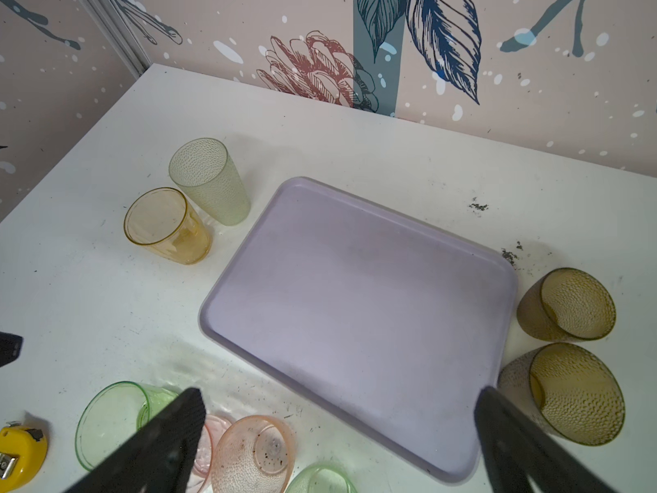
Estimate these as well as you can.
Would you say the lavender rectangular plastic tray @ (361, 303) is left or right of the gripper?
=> right
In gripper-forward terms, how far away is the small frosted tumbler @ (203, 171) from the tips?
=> about 14 inches
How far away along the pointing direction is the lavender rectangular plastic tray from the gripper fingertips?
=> about 10 inches
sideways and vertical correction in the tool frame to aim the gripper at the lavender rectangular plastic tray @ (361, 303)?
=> right 1 inch / down 6 inches
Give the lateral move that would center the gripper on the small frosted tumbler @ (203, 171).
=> left 8 inches
